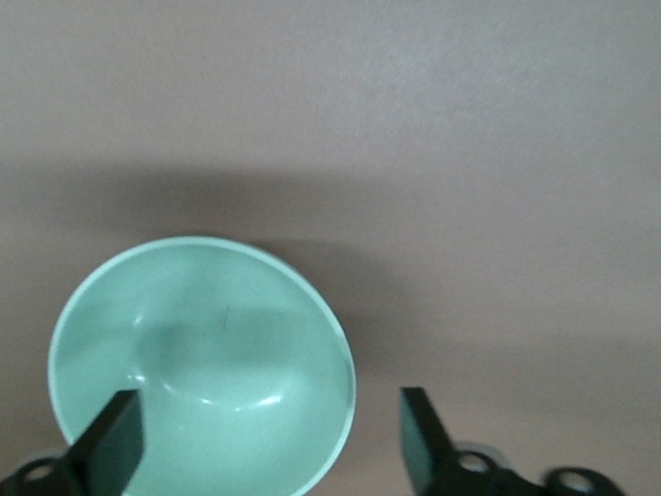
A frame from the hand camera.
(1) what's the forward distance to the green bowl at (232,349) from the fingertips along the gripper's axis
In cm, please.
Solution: 9 cm
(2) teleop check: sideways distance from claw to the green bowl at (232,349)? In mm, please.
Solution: 26 mm to the left
